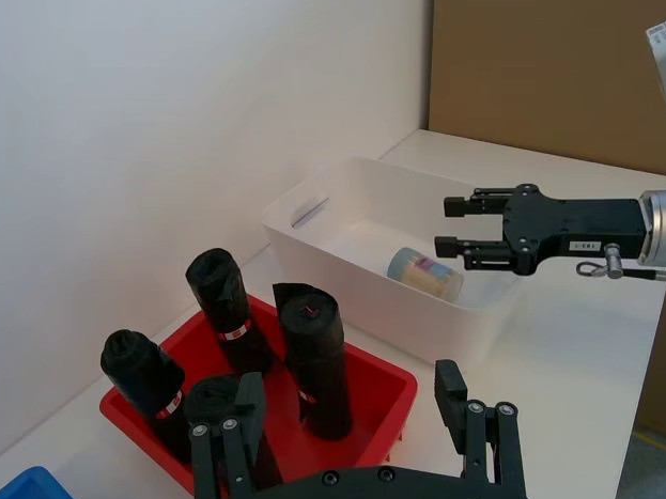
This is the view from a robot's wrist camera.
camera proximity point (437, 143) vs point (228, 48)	Point (228, 48)
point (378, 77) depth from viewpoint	29.9 inches
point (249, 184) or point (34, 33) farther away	Point (249, 184)
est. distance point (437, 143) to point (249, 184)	18.0 inches
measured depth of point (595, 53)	26.5 inches
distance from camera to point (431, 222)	23.0 inches
